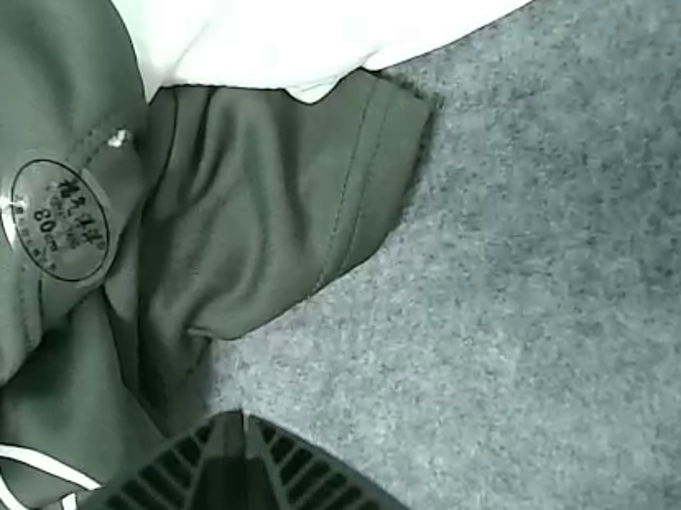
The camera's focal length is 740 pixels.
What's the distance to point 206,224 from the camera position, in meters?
About 0.216m from the camera.
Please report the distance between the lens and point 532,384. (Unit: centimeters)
Its depth is about 22.2cm.
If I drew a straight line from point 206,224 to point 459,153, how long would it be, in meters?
About 0.077m apart.
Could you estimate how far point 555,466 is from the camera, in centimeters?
It's about 22.1cm away.
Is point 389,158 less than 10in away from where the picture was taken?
yep
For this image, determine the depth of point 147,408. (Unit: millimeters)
Looks like 217mm.
